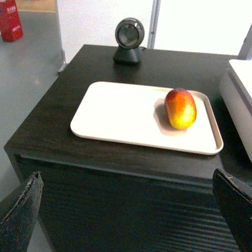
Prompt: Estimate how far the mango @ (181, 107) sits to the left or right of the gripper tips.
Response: right: 142 mm

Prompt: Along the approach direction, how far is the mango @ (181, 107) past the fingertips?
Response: about 312 mm

